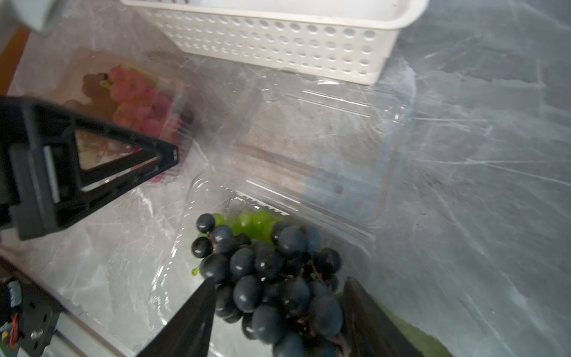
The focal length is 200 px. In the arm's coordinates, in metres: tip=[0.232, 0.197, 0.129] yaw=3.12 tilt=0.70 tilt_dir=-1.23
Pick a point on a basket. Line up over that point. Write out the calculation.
Basket: pixel (278, 40)
Spot straight below the gripper: (313, 248)
Offset right in the image ≈ -0.020 m
Offset up in the image ≈ 0.186 m
Image right, in the arm's axes = (cos(yaw), sin(yaw)) = (cos(3.12), sin(3.12)) = (-1.000, 0.022)
Image up, in the arm's axes = (-sin(yaw), cos(yaw)) = (-0.022, -1.000)
Move = offset right × image right + offset up × image up = -0.020 × (-1.000, 0.022) + 0.186 × (-0.022, -1.000) = (0.016, -0.186) m
Target = tip + move = (0.232, 0.197) + (0.016, -0.186) = (0.248, 0.011) m
Length of the move = √(0.016² + (-0.186)²) = 0.187 m
Already lined up (within 0.02 m)? 0.187 ≥ 0.02, so no
